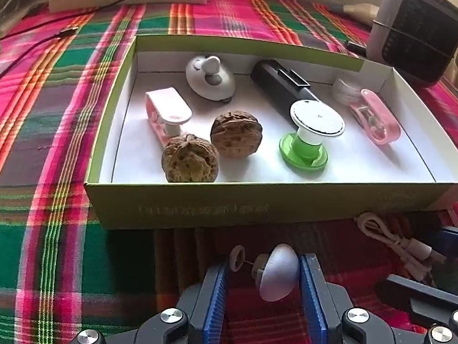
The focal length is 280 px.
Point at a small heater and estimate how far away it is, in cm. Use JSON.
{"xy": [418, 35], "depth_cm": 26.9}
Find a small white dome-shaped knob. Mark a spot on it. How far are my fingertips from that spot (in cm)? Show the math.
Where the fingertips would meet: at (262, 263), depth ≈ 13.1 cm
Small white dome-shaped knob: at (279, 278), depth ≈ 10.9 cm
Ahead = object depth - fingertip depth = 10.9 - 13.1 = -2.2 cm
Right of the fingertips ≈ 0.7 cm
Down from the fingertips ≈ 0.1 cm
Distance = √(ahead² + right² + down²) = √((-2.2)² + 0.7² + 0.1²) = 2.3 cm
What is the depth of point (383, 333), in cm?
6.8
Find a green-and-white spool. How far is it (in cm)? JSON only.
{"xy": [309, 140], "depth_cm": 16.3}
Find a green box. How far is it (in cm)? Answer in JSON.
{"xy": [263, 206], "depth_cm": 12.8}
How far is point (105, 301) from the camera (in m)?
0.10
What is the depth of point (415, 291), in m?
0.12
